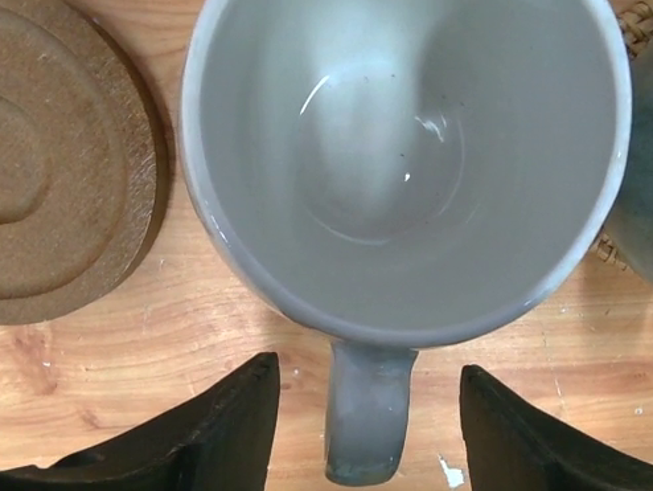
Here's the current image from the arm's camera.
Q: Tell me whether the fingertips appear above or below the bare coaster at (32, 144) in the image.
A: below
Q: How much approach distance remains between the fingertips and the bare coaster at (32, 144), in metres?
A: 0.063m
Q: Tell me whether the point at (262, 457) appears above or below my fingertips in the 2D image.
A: below
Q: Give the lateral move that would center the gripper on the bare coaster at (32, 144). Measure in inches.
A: left 4.4in
